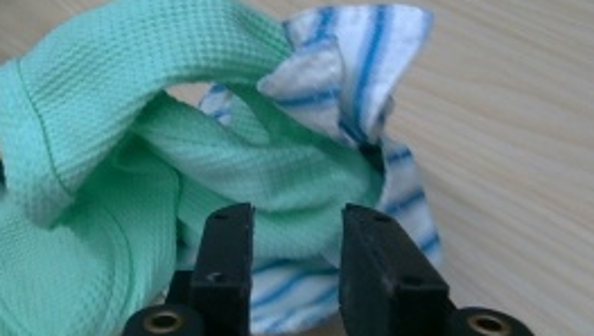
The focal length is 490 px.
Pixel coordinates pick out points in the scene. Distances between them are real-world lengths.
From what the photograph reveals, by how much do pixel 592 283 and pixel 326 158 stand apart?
0.109m

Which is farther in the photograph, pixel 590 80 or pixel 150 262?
pixel 590 80

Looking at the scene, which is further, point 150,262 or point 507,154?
point 507,154

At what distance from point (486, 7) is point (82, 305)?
0.817 feet

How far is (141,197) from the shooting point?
0.173 m

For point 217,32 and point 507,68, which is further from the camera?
point 507,68

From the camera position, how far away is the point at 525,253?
0.190 m

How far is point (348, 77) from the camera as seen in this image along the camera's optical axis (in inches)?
5.53

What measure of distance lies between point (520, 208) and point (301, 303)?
0.339 ft

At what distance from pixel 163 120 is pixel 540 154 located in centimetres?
16.0

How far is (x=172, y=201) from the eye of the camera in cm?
17.7

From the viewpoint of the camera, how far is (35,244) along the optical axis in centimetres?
18.8

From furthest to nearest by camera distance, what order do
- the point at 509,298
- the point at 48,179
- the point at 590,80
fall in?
the point at 590,80, the point at 509,298, the point at 48,179

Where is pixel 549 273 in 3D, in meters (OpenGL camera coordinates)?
(0.091, -0.039, -0.184)

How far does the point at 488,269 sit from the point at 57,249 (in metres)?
0.166

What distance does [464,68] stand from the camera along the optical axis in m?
0.251

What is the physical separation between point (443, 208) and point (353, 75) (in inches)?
3.39

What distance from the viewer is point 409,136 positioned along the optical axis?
0.225 metres

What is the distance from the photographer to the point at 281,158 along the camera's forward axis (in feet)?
0.490

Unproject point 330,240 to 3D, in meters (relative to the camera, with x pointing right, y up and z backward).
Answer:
(0.010, -0.023, -0.154)

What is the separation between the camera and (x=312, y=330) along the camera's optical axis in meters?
0.171

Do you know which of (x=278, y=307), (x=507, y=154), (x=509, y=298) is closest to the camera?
(x=278, y=307)

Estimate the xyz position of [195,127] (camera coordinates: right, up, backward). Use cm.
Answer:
(-3.1, 1.2, -14.6)
